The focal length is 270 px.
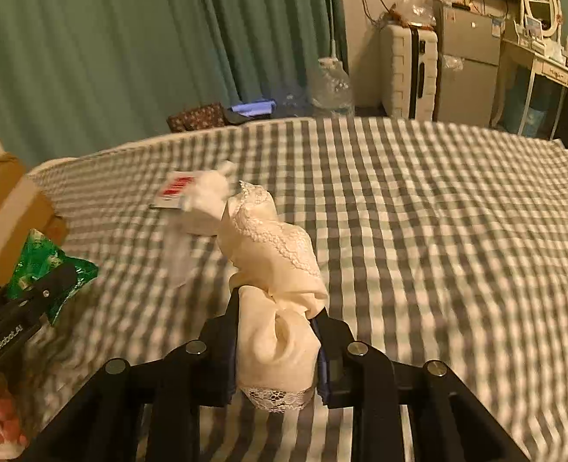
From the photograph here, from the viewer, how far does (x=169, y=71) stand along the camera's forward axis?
115.9 centimetres

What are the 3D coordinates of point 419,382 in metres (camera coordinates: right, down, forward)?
(0.042, 0.047, 0.065)

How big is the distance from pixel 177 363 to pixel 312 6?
1.90 metres

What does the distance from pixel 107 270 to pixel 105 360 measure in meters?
0.10

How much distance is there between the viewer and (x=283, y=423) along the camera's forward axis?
5.13 inches

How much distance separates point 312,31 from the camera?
4.540 feet

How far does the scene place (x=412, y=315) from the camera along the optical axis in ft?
0.52

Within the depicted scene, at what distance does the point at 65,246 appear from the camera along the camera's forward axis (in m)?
0.27

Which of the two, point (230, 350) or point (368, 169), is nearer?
point (230, 350)

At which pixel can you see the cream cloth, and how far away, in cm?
[271, 284], 10.2 cm

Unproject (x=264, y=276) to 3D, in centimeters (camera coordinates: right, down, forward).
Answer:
(-0.8, 1.8, 10.4)

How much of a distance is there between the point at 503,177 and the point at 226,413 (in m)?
0.34

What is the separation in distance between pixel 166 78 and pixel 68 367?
4.674 ft

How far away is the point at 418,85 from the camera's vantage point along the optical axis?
1.14 metres

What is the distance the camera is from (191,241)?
238mm

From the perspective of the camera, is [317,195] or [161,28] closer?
[317,195]

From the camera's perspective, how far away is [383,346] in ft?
0.49

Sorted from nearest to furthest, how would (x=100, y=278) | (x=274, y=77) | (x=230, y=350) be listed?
(x=230, y=350), (x=100, y=278), (x=274, y=77)
